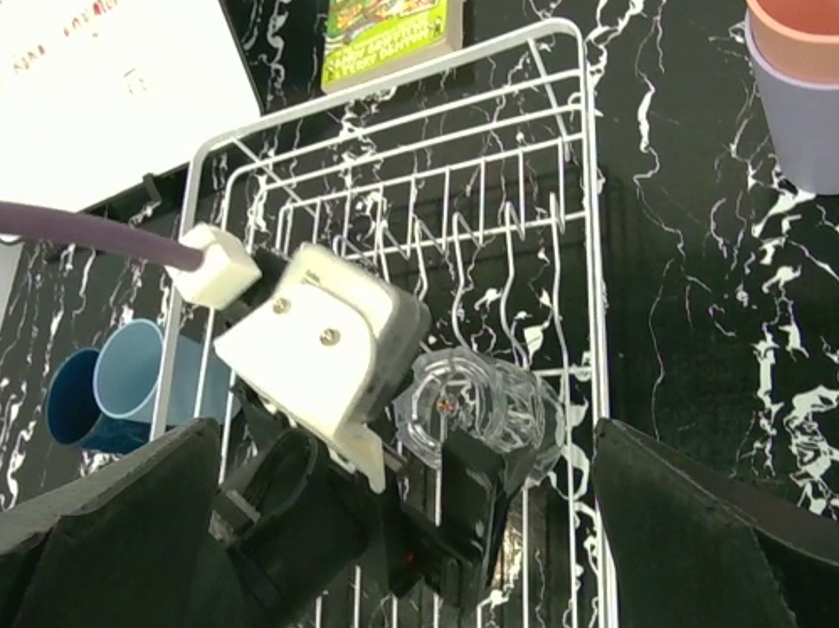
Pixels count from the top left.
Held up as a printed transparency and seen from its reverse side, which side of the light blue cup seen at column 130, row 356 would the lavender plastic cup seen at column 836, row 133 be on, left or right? Left
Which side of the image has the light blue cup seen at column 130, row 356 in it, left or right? Left
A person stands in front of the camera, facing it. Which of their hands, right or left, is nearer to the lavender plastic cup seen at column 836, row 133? Left
